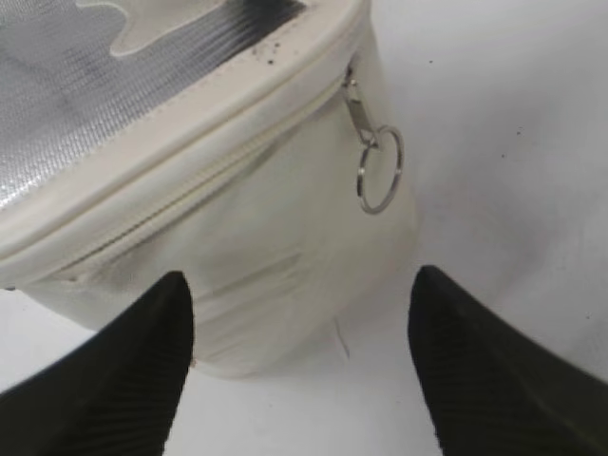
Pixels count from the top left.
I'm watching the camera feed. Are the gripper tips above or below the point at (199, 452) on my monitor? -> The gripper tips appear above the point at (199, 452) in the 2D image.
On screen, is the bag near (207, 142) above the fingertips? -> Yes.
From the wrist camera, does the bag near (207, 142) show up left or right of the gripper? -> The answer is left.
